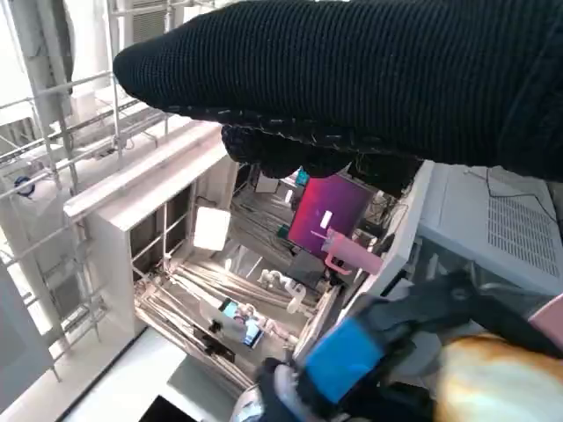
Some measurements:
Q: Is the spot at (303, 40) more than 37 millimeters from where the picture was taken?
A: Yes.
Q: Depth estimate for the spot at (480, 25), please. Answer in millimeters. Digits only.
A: 63
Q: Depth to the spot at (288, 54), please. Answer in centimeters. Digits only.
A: 7.3
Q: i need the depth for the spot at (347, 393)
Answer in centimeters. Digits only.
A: 19.1
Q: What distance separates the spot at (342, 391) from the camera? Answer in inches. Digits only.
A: 7.5
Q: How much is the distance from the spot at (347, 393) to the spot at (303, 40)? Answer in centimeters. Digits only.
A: 18.2
